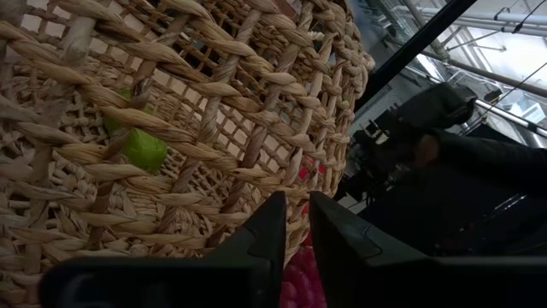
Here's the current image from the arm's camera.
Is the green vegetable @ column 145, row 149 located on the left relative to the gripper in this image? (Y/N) Y
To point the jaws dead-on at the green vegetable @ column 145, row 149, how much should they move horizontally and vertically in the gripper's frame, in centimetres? left by 13 centimetres, down by 3 centimetres
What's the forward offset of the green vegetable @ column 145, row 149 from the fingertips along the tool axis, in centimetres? 15 centimetres
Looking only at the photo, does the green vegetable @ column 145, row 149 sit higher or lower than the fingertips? higher
